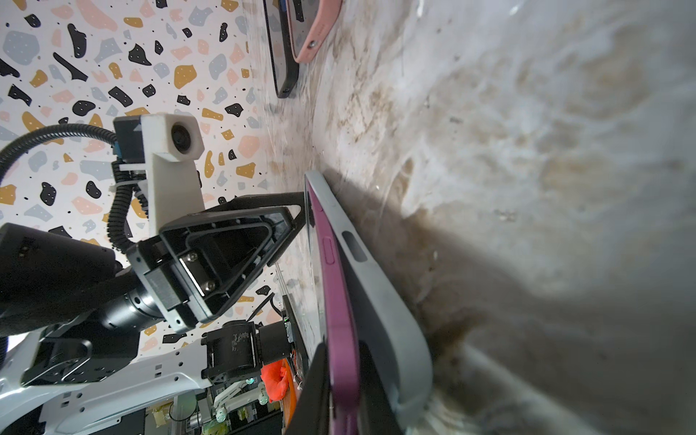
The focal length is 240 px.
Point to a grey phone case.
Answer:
[377,301]

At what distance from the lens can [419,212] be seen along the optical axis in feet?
0.278

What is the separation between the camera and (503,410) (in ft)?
0.211

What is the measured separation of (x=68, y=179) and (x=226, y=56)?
0.460 m

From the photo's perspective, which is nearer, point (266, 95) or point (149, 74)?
point (266, 95)

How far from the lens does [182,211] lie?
19.5 cm

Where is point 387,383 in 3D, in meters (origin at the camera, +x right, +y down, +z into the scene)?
(0.014, 0.051, 0.079)

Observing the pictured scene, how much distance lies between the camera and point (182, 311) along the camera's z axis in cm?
16.1

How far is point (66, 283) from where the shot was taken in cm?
16.7

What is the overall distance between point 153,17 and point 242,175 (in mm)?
379

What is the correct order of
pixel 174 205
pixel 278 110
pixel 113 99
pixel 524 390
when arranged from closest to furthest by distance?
1. pixel 524 390
2. pixel 174 205
3. pixel 278 110
4. pixel 113 99

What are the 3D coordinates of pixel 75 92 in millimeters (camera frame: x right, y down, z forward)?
(-595, -257, 541)

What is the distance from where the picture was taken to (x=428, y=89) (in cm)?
7.3

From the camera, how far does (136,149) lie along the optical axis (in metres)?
0.174

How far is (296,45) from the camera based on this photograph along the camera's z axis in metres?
0.163

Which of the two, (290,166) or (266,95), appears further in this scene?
(266,95)

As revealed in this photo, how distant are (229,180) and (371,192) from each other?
662mm

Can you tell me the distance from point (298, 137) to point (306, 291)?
185mm
